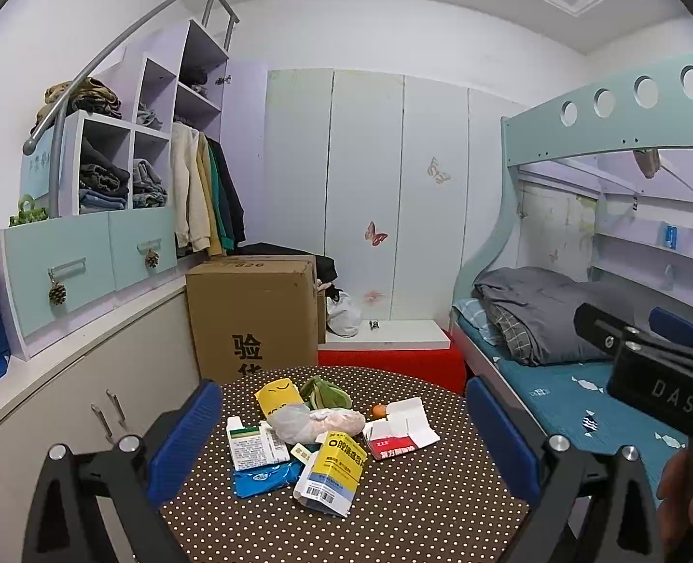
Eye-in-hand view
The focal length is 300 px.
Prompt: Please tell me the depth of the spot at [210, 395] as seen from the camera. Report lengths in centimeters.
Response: around 10.0 cm

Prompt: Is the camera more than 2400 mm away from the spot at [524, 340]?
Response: no

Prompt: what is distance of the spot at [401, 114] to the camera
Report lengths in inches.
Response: around 57.8 in

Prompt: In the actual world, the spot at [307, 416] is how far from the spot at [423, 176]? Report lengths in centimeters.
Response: around 150.6 cm

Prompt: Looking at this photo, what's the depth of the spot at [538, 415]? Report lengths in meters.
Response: around 0.786 m

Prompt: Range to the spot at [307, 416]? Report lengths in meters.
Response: around 0.348 m

